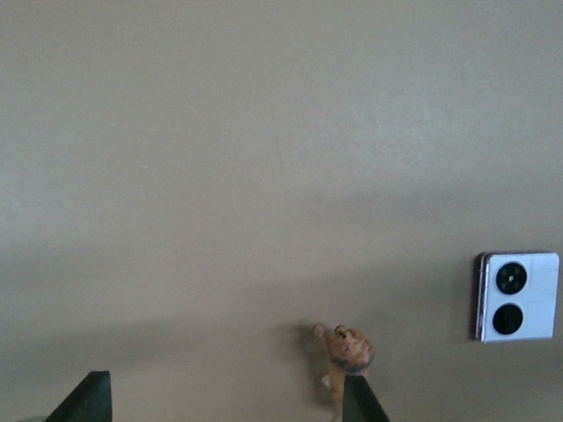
Question: Passing an item from the spot of the phone to the spot of the lion, which image direction does it move: right or left?
Answer: left

Question: Reading the objects left to right like words in a sentence, does the lion come before or after the phone?
Answer: before

